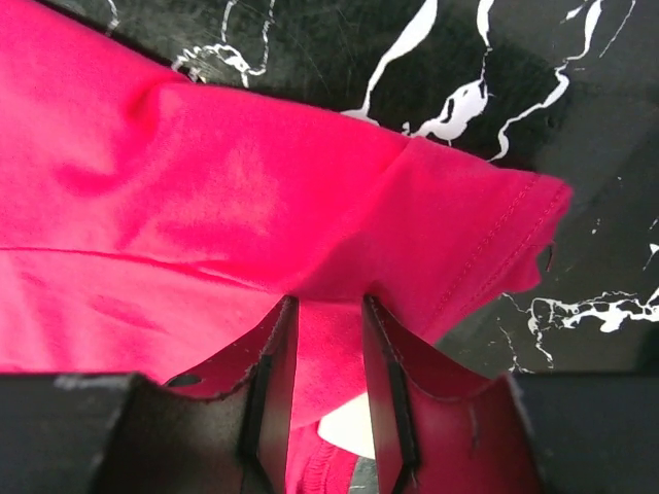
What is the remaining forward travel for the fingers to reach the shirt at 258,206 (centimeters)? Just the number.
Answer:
2.0
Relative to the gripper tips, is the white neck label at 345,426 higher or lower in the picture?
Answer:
Lower
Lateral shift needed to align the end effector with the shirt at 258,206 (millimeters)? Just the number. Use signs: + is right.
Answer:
-24
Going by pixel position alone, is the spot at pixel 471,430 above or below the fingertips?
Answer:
Below
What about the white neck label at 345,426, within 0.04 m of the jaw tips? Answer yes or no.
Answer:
No
